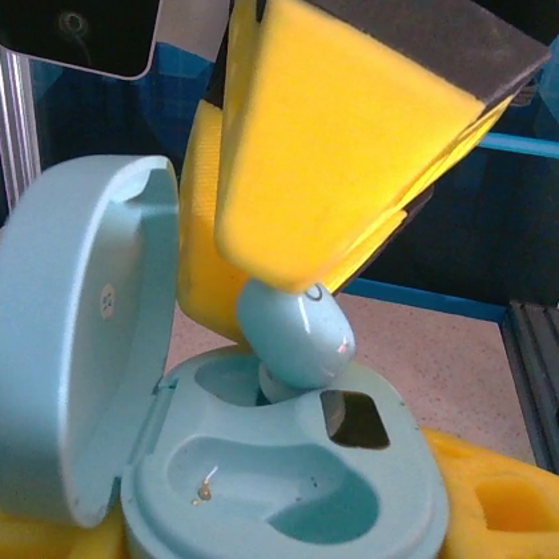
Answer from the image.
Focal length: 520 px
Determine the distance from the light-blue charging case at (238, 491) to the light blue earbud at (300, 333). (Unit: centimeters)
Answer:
around 2.2 cm
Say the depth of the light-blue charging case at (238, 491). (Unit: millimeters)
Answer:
around 62 mm
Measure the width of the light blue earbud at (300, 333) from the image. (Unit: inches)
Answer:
around 0.6 in
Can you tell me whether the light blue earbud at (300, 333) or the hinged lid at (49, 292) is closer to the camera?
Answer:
the hinged lid
